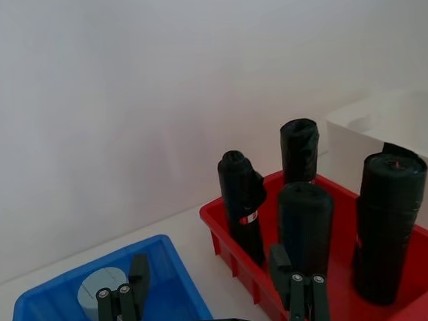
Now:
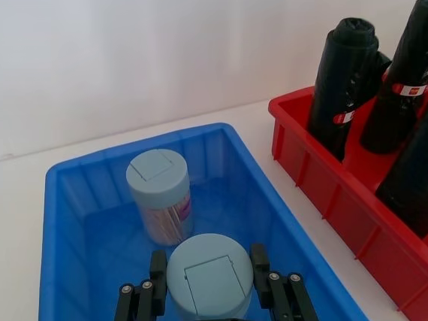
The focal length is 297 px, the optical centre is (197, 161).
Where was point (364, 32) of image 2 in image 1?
[238, 163]
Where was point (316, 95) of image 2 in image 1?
[225, 206]
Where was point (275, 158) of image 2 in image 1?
[216, 254]
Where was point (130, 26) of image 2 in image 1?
[85, 167]
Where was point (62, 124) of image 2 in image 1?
[35, 250]
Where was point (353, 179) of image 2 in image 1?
[258, 270]
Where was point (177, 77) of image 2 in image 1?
[129, 196]
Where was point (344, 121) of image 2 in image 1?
[249, 221]
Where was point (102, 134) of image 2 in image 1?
[71, 252]
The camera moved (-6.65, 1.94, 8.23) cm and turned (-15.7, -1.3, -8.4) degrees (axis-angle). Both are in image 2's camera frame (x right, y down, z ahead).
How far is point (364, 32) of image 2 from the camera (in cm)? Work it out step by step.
Match in image 1: (238, 163)
Lens distortion: small
Without the rotation = (238, 163) rotated by (15.7, 1.3, 8.4) degrees = (252, 87)
Parallax in x = 252 - 364 = -112 px
Pixels from centre = 252 - 197 = 55 px
Depth = (focal length * move right - pixels from centre * move ahead) / parallax = (297 * (-6.65) - 55 * 8.23) / (-112) = (-1975.05 - 452.65) / (-112) = -2427.7 / (-112) = 21.7 cm
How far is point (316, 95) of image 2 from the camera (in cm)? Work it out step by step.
Match in image 1: (225, 206)
Lens distortion: small
Without the rotation = (225, 206) rotated by (15.7, 1.3, 8.4) degrees = (231, 128)
Parallax in x = 231 - 316 = -85 px
Pixels from centre = 231 - 197 = 34 px
Depth = (focal length * move right - pixels from centre * move ahead) / parallax = (297 * (-6.65) - 34 * 8.23) / (-85) = (-1975.05 - 279.82) / (-85) = -2254.87 / (-85) = 26.5 cm
